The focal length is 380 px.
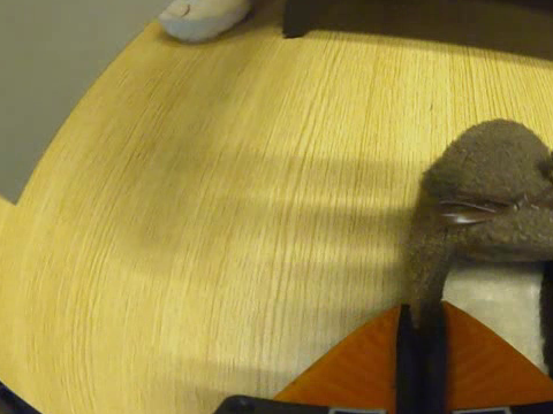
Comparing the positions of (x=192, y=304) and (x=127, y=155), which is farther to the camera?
(x=127, y=155)

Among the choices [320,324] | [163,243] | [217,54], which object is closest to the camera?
[320,324]

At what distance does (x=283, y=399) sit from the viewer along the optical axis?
92 mm

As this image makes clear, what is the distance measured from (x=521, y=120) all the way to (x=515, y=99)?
0.027 m

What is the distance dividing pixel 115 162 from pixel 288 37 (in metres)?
0.208

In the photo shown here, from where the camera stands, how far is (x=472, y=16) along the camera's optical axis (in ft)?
1.007

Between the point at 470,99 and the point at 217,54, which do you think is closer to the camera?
the point at 470,99

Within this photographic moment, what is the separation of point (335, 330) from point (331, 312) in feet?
0.042

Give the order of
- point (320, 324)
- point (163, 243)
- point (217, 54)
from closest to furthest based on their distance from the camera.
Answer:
point (320, 324)
point (163, 243)
point (217, 54)

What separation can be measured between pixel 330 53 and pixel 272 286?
23.3cm

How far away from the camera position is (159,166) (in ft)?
0.911

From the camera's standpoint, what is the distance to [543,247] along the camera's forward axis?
11.7 cm

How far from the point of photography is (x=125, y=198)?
0.885 feet

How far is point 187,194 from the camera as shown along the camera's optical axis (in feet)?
0.856

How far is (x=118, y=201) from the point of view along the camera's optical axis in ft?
0.885

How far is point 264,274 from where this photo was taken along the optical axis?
22.6 centimetres

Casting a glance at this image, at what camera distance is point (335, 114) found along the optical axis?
272 millimetres

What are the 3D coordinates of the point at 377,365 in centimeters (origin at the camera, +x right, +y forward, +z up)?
(2.6, 10.5, -5.8)

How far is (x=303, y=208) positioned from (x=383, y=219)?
5.2 cm

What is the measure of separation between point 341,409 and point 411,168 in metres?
0.198

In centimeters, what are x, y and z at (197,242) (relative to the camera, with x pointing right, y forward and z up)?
(-5.4, 24.3, -2.7)

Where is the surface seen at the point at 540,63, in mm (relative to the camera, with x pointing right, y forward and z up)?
(248, 261, 156)

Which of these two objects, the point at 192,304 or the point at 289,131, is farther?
the point at 289,131
